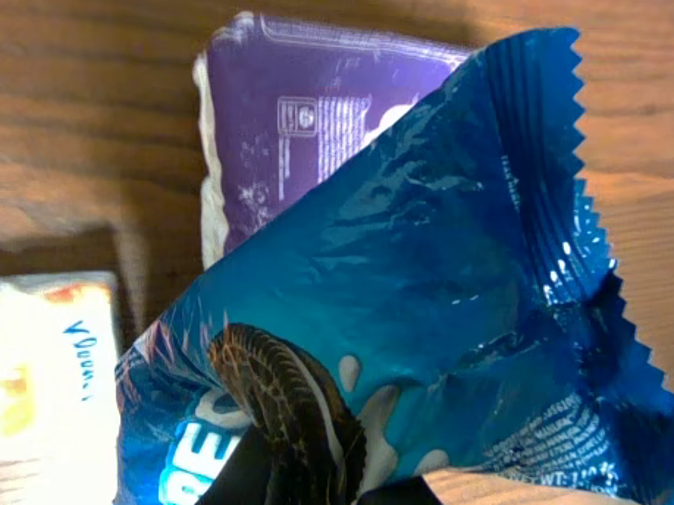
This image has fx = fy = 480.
Identify the one closer to the camera: the point at x=47, y=87 or the point at x=451, y=375. the point at x=451, y=375
Identify the one closer to the camera: the point at x=398, y=325 or the point at x=640, y=266. the point at x=398, y=325
Identify the one closer to the camera: the point at x=347, y=392 or the point at x=649, y=28. the point at x=347, y=392
